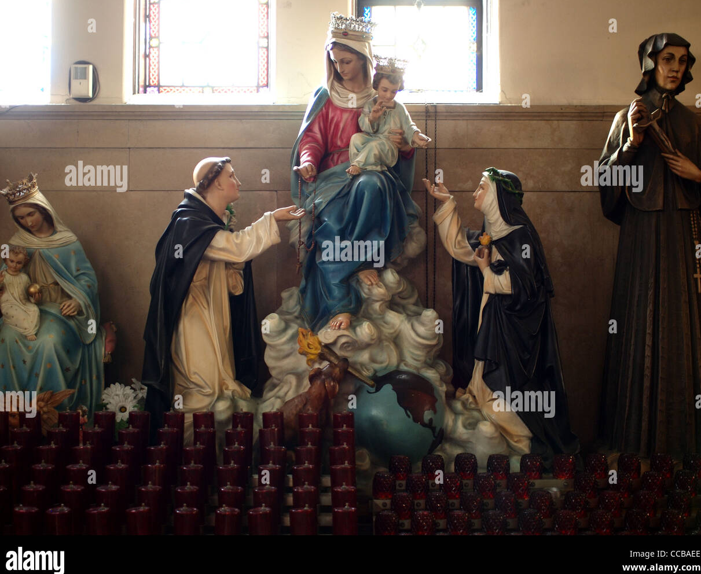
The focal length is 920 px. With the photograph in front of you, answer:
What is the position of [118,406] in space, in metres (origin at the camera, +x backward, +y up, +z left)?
(-6.47, -0.84, 1.63)

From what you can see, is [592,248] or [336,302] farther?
[592,248]

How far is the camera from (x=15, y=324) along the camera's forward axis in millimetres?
6325

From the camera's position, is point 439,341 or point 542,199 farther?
point 542,199

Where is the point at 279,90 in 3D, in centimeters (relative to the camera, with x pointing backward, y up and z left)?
(-743, 160, 58)

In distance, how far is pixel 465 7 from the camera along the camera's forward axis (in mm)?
7805

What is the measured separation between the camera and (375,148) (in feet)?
20.8

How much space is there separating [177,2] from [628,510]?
5.47 m

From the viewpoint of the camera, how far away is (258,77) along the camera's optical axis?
7734mm

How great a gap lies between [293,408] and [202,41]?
11.6ft

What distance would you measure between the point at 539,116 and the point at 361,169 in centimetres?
183

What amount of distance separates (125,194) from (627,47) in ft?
13.9

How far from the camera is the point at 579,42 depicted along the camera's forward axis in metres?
7.42

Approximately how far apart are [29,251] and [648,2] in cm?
522

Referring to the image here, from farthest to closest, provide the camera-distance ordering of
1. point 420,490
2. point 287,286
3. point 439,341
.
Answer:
point 287,286 > point 439,341 > point 420,490

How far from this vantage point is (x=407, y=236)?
6551 millimetres

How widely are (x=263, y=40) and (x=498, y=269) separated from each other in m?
3.10

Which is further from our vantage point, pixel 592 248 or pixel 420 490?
pixel 592 248

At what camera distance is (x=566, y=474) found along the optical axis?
5.60 m

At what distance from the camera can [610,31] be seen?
7418 millimetres

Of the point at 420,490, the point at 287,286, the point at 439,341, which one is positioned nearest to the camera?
the point at 420,490

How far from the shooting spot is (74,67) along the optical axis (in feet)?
24.2

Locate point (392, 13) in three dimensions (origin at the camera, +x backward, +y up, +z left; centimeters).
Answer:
(-778, 233, -35)
